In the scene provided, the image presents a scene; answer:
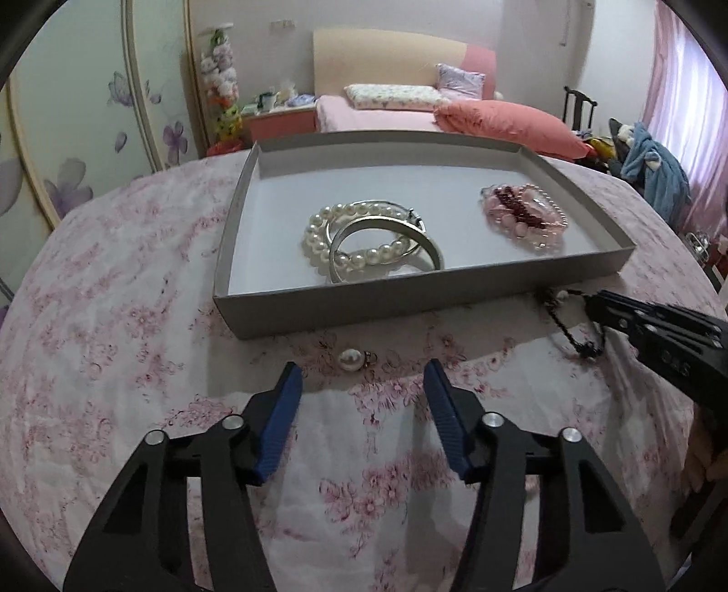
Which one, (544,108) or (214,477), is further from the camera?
(544,108)

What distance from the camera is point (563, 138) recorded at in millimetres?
937

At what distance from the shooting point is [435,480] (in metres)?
0.097

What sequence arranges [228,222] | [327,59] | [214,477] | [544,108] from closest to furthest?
[214,477], [228,222], [327,59], [544,108]

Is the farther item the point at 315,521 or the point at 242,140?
the point at 242,140

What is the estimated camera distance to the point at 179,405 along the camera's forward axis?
0.111 meters

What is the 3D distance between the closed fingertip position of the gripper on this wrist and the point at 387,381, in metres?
0.013

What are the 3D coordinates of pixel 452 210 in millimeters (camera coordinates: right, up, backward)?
(75, 72, -219)

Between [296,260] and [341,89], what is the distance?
2.066m

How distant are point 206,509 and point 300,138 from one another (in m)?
0.293

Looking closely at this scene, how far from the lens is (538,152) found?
0.999m

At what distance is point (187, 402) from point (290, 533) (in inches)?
3.11

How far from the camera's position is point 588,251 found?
7.86 inches

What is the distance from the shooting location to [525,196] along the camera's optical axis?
22.6 centimetres

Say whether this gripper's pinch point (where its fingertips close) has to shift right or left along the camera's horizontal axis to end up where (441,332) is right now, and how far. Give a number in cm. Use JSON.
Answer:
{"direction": "right", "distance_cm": 4.2}

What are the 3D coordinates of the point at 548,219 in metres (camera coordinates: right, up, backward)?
(0.170, 0.070, -0.210)

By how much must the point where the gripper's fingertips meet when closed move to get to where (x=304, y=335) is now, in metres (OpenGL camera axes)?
(-0.030, 0.014, -0.011)

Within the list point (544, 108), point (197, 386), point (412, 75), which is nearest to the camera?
point (197, 386)

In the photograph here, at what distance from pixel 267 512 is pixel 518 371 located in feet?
0.456

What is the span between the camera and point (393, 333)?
14.4 cm

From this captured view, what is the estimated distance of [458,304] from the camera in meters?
0.153

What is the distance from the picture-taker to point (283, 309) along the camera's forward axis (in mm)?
124

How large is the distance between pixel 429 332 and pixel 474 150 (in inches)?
10.13

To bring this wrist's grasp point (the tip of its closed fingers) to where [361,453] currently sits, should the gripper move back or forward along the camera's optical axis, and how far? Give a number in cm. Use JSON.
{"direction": "back", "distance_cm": 2.5}

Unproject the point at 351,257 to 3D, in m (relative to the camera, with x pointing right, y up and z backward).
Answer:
(-0.007, 0.023, -0.166)

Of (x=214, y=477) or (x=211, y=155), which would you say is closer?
(x=214, y=477)

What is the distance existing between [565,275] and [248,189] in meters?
0.248
